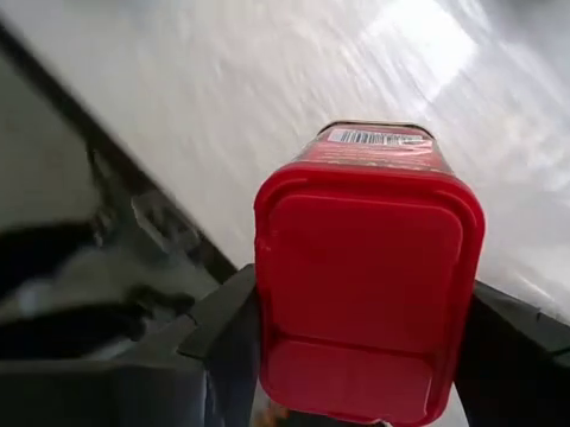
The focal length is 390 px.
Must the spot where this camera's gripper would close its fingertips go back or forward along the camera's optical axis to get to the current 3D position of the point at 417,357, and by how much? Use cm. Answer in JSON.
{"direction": "back", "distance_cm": 2.6}

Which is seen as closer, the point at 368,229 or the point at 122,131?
the point at 368,229

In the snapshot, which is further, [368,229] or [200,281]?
[200,281]

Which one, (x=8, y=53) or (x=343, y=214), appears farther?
(x=8, y=53)

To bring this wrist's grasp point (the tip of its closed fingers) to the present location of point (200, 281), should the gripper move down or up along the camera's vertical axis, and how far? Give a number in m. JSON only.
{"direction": "down", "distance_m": 0.038}

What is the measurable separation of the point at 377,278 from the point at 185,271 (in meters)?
0.268

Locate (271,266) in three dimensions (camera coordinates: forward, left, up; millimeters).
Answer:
(82, 3, -11)

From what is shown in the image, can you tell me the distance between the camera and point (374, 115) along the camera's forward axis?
281 mm

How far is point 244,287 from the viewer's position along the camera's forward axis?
0.296 feet

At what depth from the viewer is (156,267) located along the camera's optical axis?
324mm

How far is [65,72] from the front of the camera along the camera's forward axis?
326 millimetres

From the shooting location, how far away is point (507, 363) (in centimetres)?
6.7

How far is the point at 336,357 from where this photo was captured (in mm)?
86

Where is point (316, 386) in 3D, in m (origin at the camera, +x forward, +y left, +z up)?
(0.090, -0.008, -0.041)

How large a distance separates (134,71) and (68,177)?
0.103 m

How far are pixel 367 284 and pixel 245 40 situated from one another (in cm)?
26.2

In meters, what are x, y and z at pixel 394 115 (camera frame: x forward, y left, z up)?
(0.277, -0.081, 0.072)

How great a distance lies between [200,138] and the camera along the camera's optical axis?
311 mm

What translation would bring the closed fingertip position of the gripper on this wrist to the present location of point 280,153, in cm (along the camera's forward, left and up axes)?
(19.2, 2.1, 6.6)

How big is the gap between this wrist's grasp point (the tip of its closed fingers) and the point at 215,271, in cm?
23.0

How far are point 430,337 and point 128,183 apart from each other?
293 mm

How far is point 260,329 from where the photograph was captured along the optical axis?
0.311 feet

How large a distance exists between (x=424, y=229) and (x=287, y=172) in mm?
29

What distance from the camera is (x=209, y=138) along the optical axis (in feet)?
1.017
